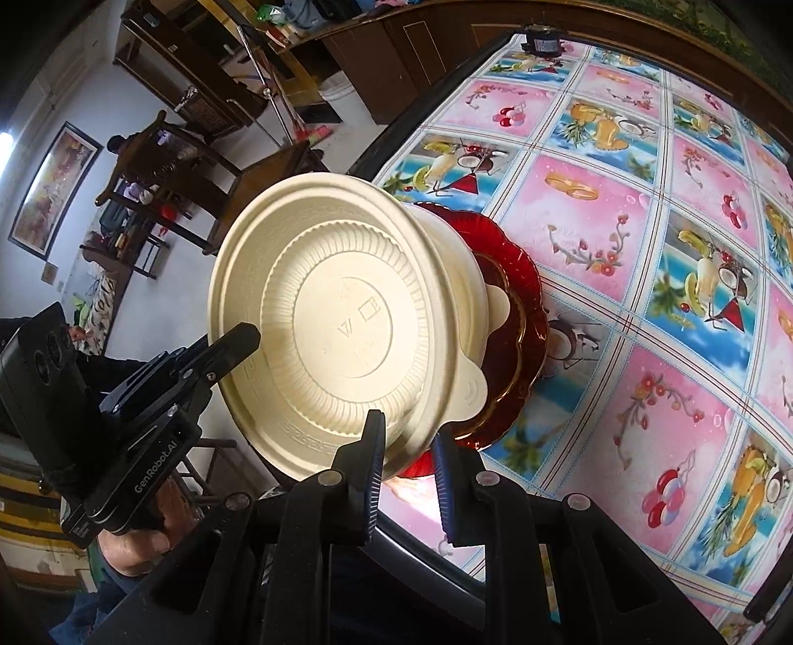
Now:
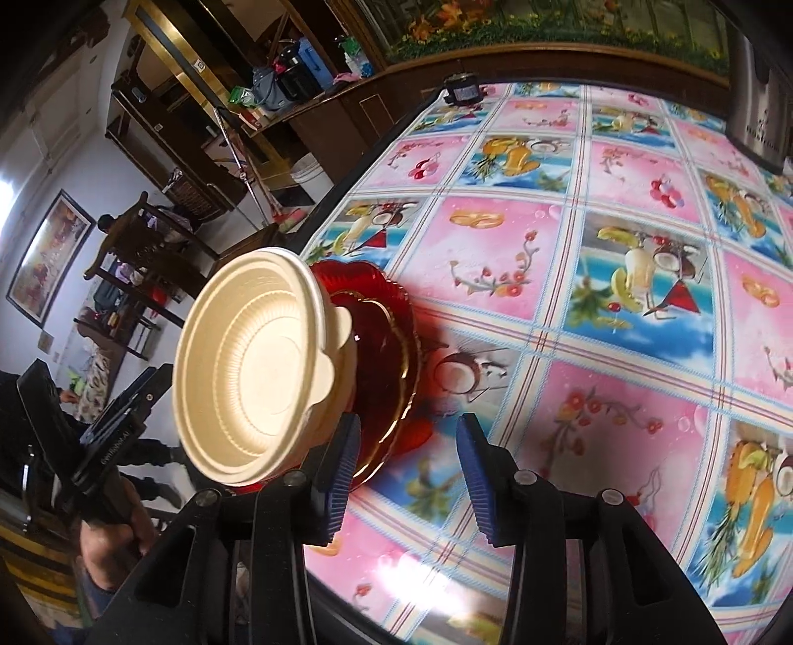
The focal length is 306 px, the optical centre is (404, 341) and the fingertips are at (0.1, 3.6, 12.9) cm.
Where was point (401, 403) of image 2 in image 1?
[518, 365]
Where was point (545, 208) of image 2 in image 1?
[636, 194]
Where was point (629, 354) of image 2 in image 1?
[690, 352]
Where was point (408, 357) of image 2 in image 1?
[524, 322]
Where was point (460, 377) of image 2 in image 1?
[558, 343]
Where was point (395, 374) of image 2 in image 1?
[513, 335]
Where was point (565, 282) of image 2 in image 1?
[650, 274]
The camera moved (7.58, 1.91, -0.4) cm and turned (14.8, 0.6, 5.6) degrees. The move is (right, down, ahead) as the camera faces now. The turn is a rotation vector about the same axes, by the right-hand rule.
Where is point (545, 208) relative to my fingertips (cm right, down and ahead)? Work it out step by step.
In image 1: (636, 194)
Lens distortion: too large to triangulate
Depth by eye ~ 24.3 cm
Right of the camera ~ 13.1 cm
Down from the camera ~ -12.4 cm
Offset = (right, down, depth) - fingertips = (13.1, -12.4, 24.3) - (0.1, 3.6, 12.9) = (13.0, -16.0, 11.4) cm
Would the fingertips close on that exact spot? no
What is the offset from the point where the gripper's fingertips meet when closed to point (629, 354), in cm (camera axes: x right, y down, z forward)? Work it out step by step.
In image 1: (690, 352)
Lens distortion: too large to triangulate
Depth by eye ~ 16.3 cm
Right of the camera ~ 14.9 cm
Down from the camera ~ 0.8 cm
Offset = (right, down, depth) - fingertips = (14.9, 0.8, 16.3) - (0.1, 3.6, 12.9) = (14.8, -2.8, 3.4) cm
Would the fingertips close on that exact spot? no
